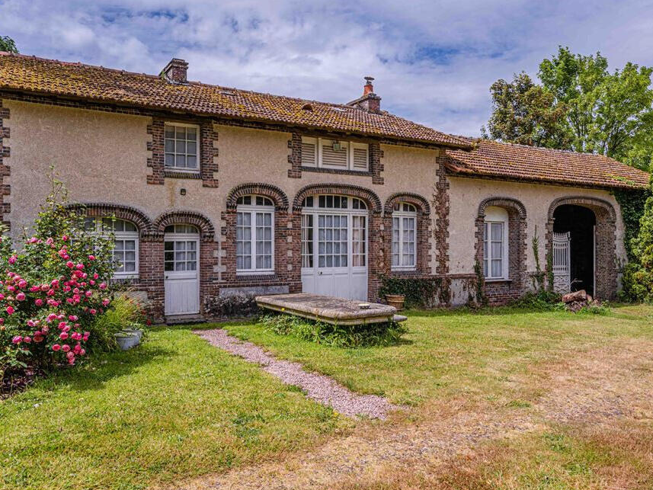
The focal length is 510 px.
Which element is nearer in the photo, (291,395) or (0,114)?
(291,395)

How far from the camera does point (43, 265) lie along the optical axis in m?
6.99

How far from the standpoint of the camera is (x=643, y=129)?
95.7 ft

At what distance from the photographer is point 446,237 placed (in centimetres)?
1496

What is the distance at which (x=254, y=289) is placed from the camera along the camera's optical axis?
12.3 meters

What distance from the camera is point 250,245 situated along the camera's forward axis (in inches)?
493

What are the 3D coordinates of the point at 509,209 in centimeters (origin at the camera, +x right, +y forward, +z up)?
(589, 1642, 113)

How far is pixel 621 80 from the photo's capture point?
29052 mm

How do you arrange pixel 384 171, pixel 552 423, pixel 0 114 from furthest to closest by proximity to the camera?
1. pixel 384 171
2. pixel 0 114
3. pixel 552 423

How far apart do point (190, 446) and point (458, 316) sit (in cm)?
972

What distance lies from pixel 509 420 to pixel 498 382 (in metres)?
1.42

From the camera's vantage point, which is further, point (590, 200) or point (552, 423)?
point (590, 200)

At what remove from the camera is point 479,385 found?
21.3 feet

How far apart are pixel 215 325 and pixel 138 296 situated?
5.72 ft

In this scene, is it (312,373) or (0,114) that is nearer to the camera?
(312,373)

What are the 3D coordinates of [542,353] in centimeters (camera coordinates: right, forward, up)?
(365, 861, -183)

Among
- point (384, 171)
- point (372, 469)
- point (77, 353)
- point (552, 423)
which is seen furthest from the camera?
point (384, 171)

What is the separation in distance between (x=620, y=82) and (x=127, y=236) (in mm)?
28878

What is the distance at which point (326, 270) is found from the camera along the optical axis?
44.7 feet

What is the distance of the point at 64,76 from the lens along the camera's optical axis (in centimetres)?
1138

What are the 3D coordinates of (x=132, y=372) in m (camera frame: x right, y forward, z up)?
(-2.60, 6.88, -1.70)

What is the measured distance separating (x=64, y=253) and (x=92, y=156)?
470cm

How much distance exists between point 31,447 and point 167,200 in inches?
300
